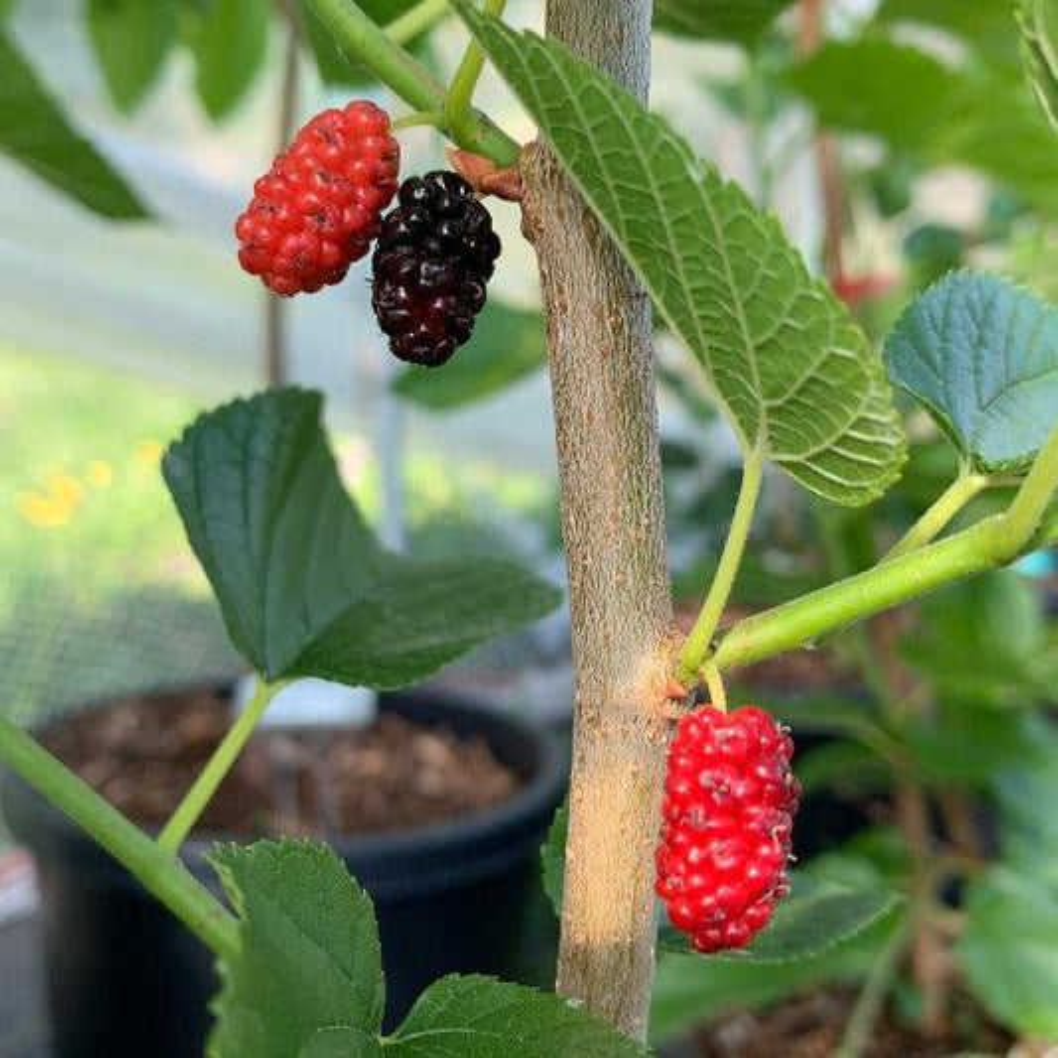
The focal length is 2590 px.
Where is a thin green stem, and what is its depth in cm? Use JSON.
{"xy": [723, 570], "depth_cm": 25.7}
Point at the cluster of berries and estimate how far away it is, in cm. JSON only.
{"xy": [350, 219], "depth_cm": 26.9}
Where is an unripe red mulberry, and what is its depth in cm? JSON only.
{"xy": [725, 824], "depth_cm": 24.9}
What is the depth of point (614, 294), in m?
0.256
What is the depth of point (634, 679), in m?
0.260
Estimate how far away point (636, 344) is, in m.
0.257
